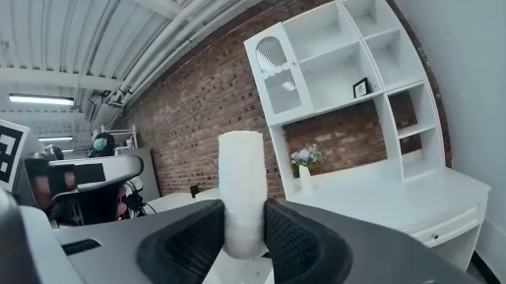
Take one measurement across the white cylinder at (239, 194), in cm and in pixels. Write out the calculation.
Physical size ≈ 3.4 cm
Edge pixels: (219, 196), (266, 193)
Size in pixels = √((266 − 219)² + (196 − 193)²) = 47 px
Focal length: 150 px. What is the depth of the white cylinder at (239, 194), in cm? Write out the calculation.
Distance from the camera = focal length × physical size ÷ size in pixels = 150 × 3.4 ÷ 47 = 10.9 cm
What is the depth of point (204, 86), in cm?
157.5
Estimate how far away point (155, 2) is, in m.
1.067
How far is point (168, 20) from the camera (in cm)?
148.0
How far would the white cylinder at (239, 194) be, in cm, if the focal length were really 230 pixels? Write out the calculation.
Distance from the camera = focal length × physical size ÷ size in pixels = 230 × 3.4 ÷ 47 = 16.6 cm
